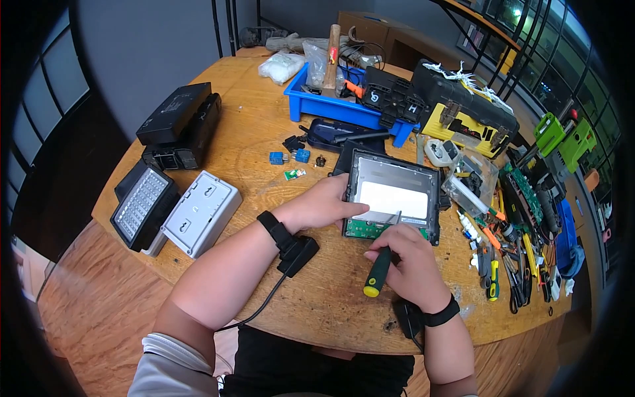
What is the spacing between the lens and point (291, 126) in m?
0.461

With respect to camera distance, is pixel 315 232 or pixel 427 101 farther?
pixel 427 101

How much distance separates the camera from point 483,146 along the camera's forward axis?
44.9 centimetres

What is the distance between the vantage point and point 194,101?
1.067 ft

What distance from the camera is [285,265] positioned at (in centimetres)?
28.0

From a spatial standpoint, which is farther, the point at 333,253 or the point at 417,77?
the point at 417,77

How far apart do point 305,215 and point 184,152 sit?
9.99 inches

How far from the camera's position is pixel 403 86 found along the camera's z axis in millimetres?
324

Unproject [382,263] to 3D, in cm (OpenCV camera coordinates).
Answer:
(8.5, 9.3, 24.3)

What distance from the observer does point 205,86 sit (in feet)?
1.183

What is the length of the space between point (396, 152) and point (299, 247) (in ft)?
1.054

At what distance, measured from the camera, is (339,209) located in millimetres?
293

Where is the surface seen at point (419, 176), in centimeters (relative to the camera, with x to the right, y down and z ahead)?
(19.6, -2.9, 35.4)

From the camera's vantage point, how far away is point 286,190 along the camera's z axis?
37.7 cm

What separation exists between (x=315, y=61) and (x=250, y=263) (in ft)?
1.556

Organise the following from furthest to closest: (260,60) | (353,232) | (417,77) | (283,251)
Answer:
(260,60)
(417,77)
(353,232)
(283,251)

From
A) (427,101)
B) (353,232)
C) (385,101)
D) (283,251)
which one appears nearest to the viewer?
(283,251)

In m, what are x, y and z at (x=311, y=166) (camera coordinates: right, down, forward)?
(-0.010, -0.051, 0.406)

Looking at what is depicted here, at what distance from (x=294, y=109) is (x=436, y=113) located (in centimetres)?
34.9

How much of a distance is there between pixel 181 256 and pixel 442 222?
513mm

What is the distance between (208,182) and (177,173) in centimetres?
12.9

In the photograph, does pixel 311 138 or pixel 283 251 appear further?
pixel 311 138

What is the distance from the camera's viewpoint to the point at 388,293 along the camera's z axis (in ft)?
0.968
